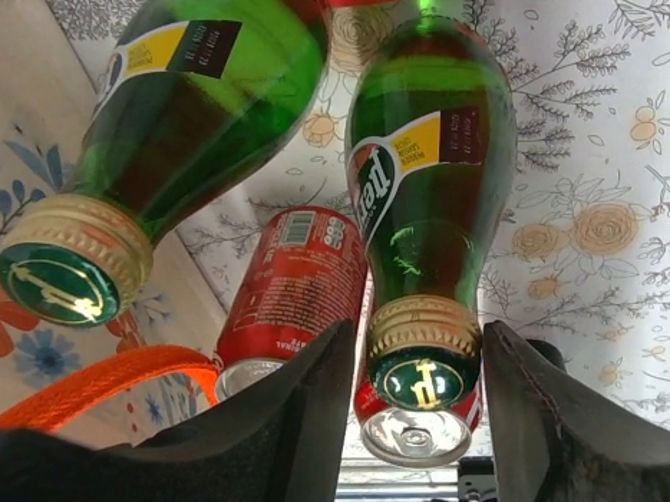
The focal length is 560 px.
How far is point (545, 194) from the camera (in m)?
0.32
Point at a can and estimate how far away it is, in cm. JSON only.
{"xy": [400, 436], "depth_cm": 27.3}
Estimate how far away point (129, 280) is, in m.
0.12
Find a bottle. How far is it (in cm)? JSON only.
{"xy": [215, 73], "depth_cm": 16.2}
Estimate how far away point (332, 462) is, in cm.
11.4
